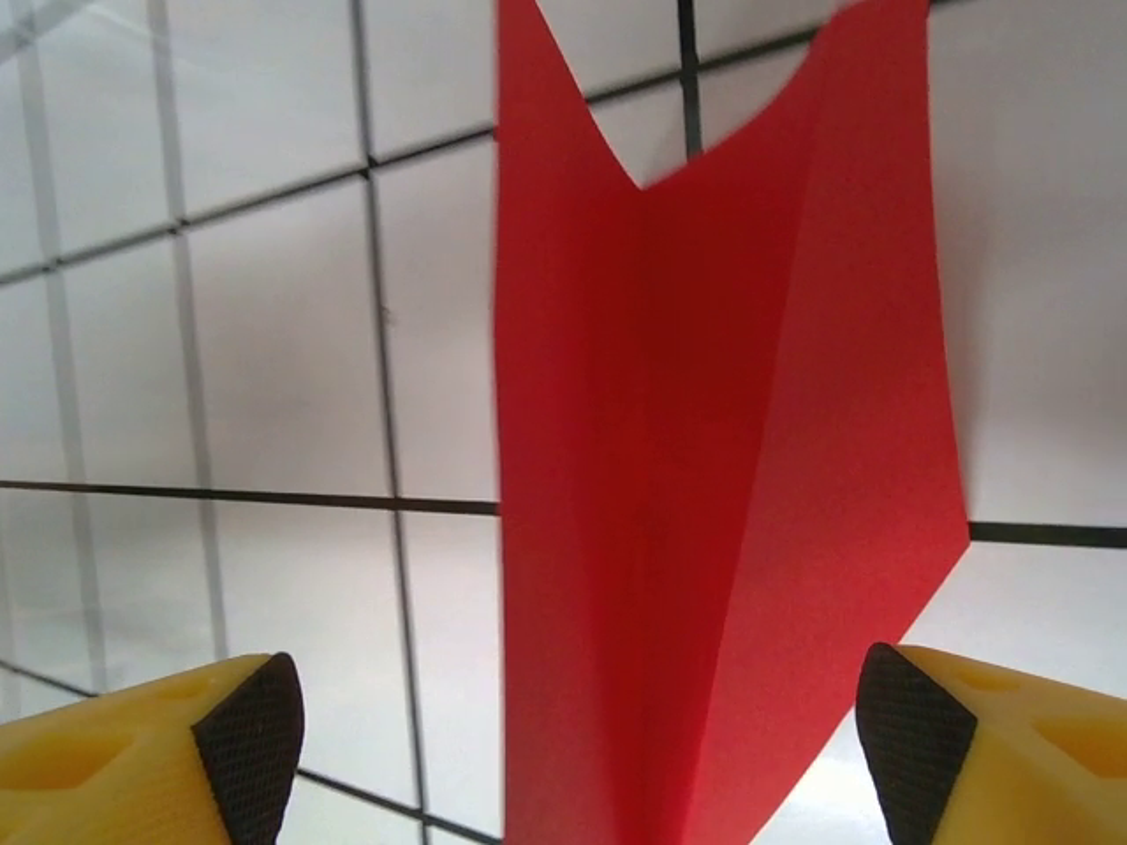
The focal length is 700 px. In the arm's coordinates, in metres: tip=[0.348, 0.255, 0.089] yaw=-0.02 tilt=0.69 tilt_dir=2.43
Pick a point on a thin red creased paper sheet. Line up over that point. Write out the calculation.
Thin red creased paper sheet: pixel (733, 511)
Where the gripper would land: (746, 573)
Gap right in the picture ≈ -0.004 m
Gap up in the picture ≈ 0.013 m
Picture right, in the arm's axes = (cos(yaw), sin(yaw)) = (cos(-0.02), sin(-0.02)) = (1.000, -0.020)
Picture up, in the arm's axes = (-sin(yaw), cos(yaw)) = (0.020, 1.000)
Move = gap right × picture right + gap up × picture up = -0.004 × (1.000, -0.020) + 0.013 × (0.020, 1.000) = (-0.004, 0.013) m
Goal = tip + move = (0.348, 0.255) + (-0.004, 0.013) = (0.344, 0.268) m
Length of the move = √((-0.004)² + 0.013²) = 0.014 m
Lined up before the move (within 0.02 m)? 0.014 < 0.02, so yes
